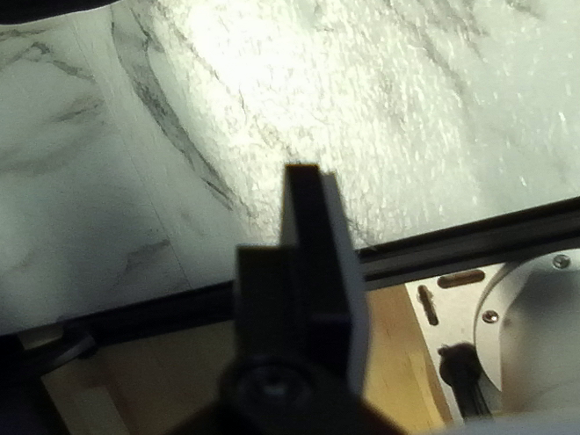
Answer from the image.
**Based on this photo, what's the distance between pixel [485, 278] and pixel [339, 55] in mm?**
169 millimetres.

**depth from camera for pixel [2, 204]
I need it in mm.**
625 millimetres.

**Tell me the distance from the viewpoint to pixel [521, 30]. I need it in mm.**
521 millimetres.

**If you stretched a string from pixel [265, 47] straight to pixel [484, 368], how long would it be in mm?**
252 millimetres.

